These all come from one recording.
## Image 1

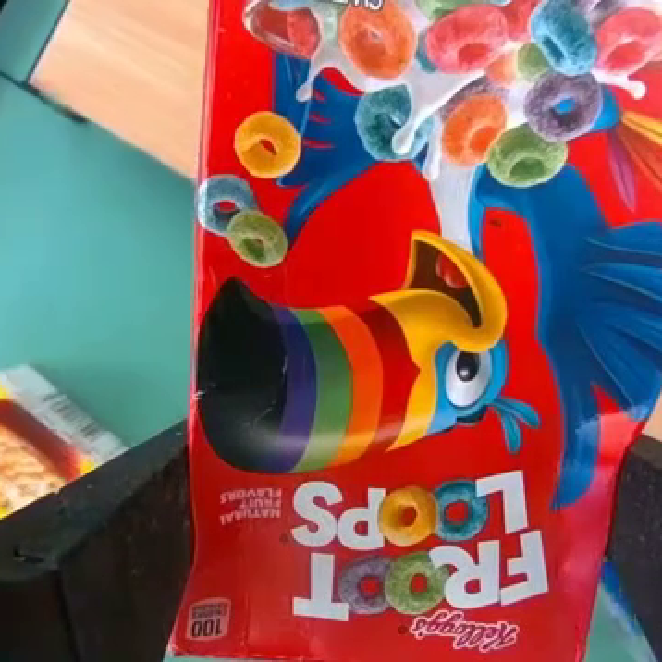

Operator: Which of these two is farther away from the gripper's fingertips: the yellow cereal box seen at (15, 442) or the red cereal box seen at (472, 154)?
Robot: yellow cereal box
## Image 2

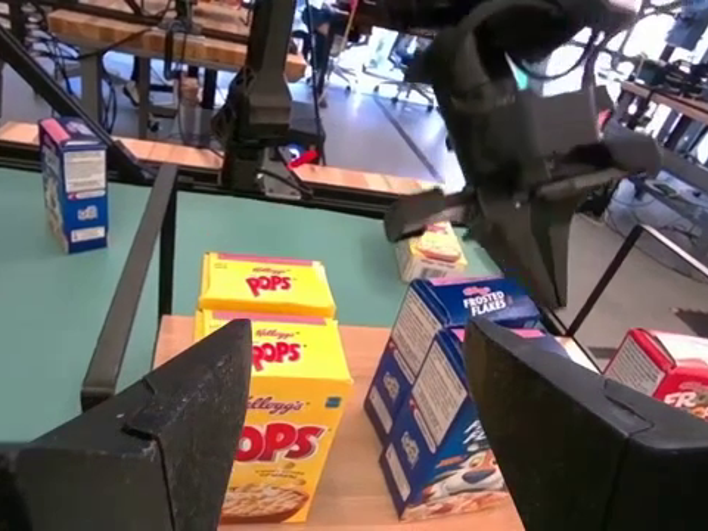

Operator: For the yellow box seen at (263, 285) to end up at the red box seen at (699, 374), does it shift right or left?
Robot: right
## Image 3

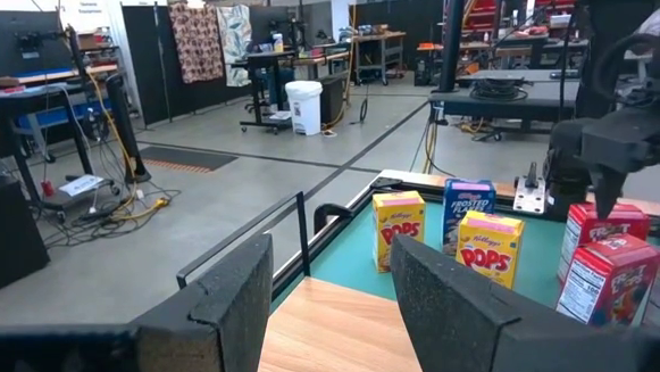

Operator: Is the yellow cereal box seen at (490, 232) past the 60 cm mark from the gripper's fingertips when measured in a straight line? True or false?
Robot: false
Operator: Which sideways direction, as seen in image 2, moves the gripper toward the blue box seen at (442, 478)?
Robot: right
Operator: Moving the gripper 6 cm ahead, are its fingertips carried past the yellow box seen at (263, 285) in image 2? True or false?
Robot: false
